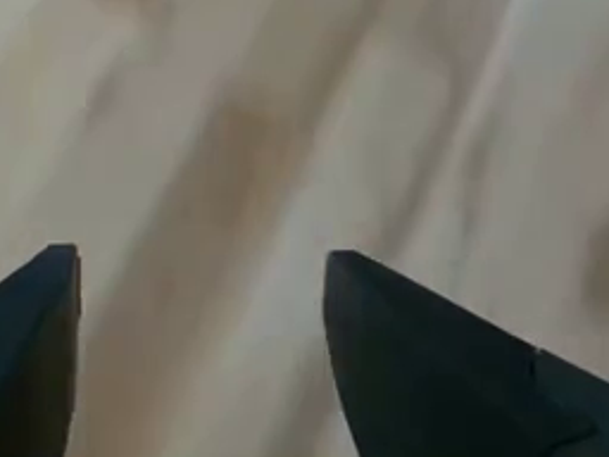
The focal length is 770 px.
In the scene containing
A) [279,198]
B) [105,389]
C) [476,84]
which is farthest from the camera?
[476,84]

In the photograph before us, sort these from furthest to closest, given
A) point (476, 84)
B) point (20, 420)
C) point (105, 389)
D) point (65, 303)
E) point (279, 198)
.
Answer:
point (476, 84)
point (279, 198)
point (105, 389)
point (65, 303)
point (20, 420)

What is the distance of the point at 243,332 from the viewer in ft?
0.886

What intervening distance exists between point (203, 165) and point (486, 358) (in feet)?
0.726

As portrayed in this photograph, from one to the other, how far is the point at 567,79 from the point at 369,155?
87 millimetres

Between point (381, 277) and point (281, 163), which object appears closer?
point (381, 277)

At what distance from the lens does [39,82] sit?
293 mm

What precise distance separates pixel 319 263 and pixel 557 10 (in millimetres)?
152

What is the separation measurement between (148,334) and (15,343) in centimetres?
19.5

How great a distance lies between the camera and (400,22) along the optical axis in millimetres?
328

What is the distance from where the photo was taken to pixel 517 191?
306 mm

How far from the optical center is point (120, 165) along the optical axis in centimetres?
28.6

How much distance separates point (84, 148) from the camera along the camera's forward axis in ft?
0.938

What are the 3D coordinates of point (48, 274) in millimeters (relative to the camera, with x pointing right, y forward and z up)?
(-31, 92, -6)

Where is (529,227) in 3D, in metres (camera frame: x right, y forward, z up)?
(0.078, 0.301, 0.001)

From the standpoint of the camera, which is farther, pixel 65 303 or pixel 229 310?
pixel 229 310

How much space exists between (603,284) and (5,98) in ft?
0.750

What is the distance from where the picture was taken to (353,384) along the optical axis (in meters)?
0.100

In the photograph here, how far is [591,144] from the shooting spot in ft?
1.044

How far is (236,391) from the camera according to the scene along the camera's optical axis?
0.262 m

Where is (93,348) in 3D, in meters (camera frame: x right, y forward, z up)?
(-0.072, 0.259, -0.041)

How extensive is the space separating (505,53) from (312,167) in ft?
0.313

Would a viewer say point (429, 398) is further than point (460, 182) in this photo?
No
